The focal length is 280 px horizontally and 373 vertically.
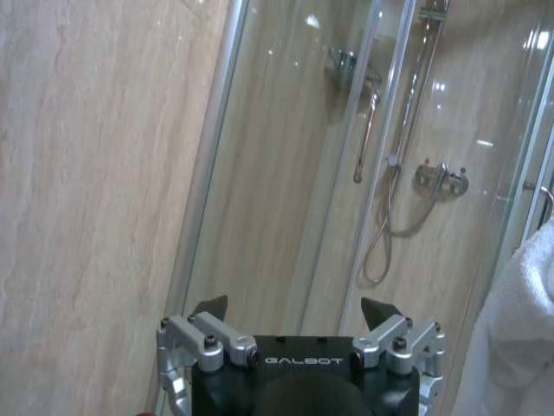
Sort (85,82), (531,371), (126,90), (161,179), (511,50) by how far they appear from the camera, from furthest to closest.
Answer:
1. (511,50)
2. (161,179)
3. (126,90)
4. (85,82)
5. (531,371)

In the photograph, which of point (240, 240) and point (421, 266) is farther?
point (421, 266)

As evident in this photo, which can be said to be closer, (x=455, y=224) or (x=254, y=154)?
(x=254, y=154)

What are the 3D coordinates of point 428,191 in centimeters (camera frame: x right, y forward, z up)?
(63.0, 119.5, 6.2)

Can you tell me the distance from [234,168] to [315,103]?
23.9 cm

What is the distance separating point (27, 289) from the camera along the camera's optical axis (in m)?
0.50

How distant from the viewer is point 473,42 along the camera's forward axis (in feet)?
3.87

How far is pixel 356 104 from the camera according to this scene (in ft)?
1.94

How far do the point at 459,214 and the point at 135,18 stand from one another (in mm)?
1207

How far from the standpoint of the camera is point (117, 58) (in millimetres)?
540

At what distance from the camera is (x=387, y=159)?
1187mm

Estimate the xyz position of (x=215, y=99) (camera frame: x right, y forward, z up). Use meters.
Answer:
(-0.172, 0.746, 0.221)

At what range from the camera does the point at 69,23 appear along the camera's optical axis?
469 millimetres

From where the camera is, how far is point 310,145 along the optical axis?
0.64 metres

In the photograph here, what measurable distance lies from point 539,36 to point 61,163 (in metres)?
1.56

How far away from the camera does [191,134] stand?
72.7cm

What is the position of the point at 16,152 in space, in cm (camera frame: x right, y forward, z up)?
(-41.8, 44.7, 6.9)

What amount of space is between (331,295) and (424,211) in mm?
784

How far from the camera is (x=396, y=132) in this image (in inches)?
49.24

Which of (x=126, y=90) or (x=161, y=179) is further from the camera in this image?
(x=161, y=179)

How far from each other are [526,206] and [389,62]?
1.757 ft

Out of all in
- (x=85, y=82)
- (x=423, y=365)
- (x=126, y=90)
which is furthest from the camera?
(x=126, y=90)

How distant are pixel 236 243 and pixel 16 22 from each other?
19.00 inches
